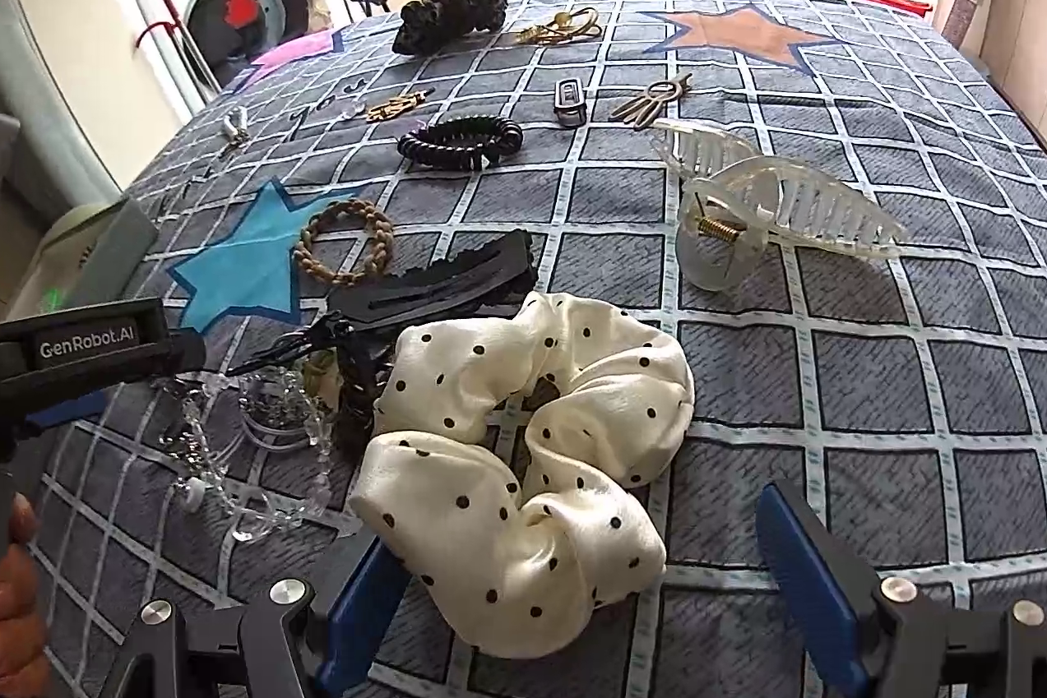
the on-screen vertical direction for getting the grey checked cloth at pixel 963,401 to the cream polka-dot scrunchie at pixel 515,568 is down
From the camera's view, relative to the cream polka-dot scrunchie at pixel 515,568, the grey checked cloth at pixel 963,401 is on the right.
